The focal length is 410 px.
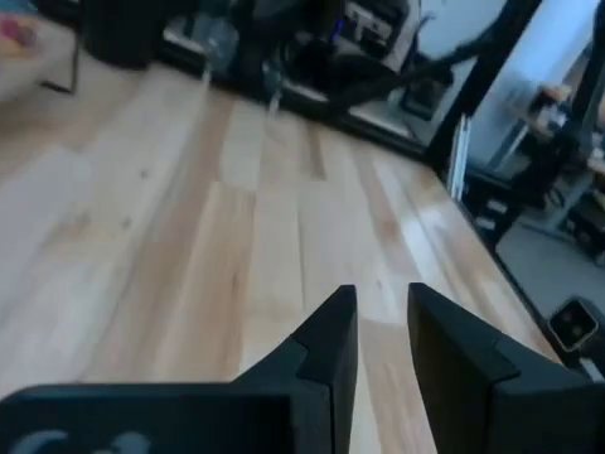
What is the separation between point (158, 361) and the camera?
23.3 cm

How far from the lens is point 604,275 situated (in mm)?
2734

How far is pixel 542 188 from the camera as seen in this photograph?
76.2 centimetres

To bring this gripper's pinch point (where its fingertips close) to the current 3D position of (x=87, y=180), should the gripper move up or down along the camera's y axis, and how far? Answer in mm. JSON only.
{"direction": "up", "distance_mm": 56}

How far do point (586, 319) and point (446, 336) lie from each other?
392 mm

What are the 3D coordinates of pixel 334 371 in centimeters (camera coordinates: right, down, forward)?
(0.5, 2.2, 6.1)

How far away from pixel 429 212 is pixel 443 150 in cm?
22.1

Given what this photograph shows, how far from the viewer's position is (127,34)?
1.748 feet

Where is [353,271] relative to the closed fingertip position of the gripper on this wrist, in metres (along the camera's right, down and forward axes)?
(0.026, 0.021, 0.266)

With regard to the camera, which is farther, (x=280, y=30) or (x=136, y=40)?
(x=136, y=40)

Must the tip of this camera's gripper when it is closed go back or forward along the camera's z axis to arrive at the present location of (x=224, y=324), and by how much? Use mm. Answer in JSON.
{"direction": "forward", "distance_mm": 163}

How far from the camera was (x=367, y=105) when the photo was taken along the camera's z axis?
778 millimetres

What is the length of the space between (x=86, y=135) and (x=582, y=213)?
3.50 m

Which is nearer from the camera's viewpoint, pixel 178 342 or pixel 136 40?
pixel 178 342

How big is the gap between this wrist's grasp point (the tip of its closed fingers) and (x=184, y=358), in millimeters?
168

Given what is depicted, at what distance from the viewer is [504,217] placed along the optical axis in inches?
30.37

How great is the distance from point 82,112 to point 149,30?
0.19 m

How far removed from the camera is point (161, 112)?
0.49 m

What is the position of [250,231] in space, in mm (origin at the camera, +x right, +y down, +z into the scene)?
(-45, 4, 363)

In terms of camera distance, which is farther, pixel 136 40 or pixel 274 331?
pixel 136 40

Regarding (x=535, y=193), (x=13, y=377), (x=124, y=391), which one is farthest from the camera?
(x=535, y=193)

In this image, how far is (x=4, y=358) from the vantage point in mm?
207

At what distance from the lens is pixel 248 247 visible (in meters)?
0.34

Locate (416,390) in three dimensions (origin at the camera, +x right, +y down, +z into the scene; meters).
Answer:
(0.081, 0.116, 0.282)

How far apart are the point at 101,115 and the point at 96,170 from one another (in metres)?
0.11

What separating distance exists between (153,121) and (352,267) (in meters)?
0.27

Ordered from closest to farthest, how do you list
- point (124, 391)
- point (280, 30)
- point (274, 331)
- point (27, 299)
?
1. point (124, 391)
2. point (27, 299)
3. point (274, 331)
4. point (280, 30)
